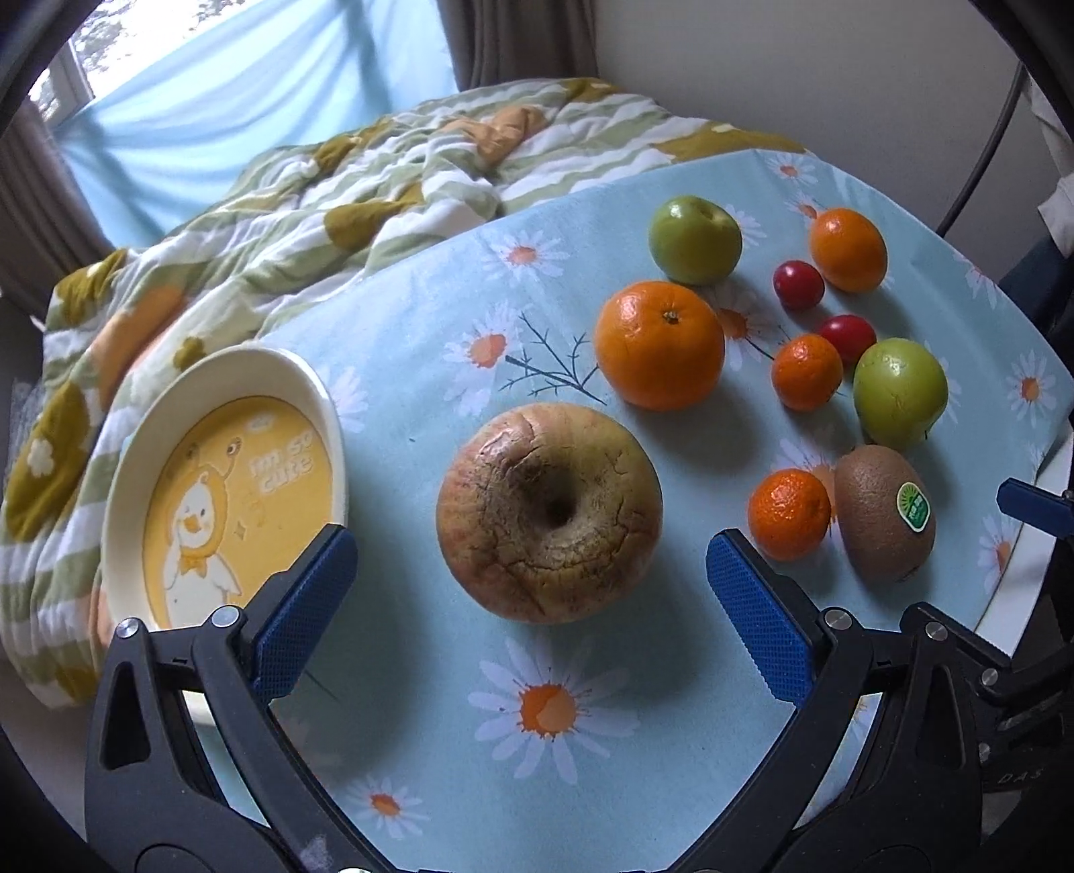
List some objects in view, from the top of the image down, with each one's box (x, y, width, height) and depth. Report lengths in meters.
- green apple: [648, 195, 95, 90], 0.188 m
- large orange: [809, 208, 78, 85], 0.183 m
- red cherry tomato: [773, 260, 52, 51], 0.192 m
- large orange: [593, 281, 131, 130], 0.153 m
- red cherry tomato: [817, 314, 60, 51], 0.169 m
- large orange: [771, 334, 72, 78], 0.154 m
- wrinkled brown apple: [436, 403, 227, 221], 0.113 m
- large orange: [747, 469, 85, 92], 0.126 m

